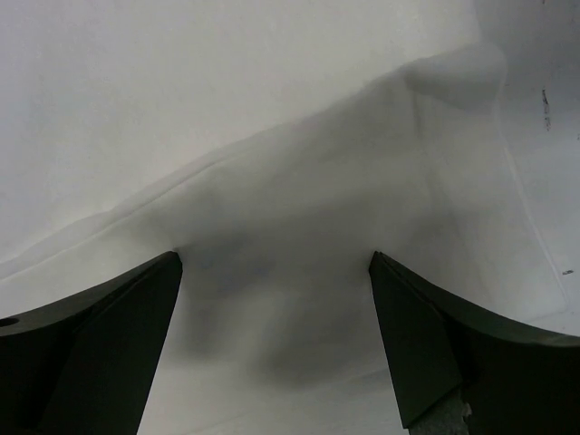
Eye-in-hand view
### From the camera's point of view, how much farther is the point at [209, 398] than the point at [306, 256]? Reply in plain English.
Estimated 0.024 m.

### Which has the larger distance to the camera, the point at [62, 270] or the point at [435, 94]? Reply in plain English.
The point at [62, 270] is the farther one.

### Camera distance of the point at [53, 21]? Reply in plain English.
0.126 m, roughly.

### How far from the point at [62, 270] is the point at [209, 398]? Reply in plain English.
I get 0.091 m.

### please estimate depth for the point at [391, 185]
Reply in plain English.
The point at [391, 185] sits about 0.138 m away.

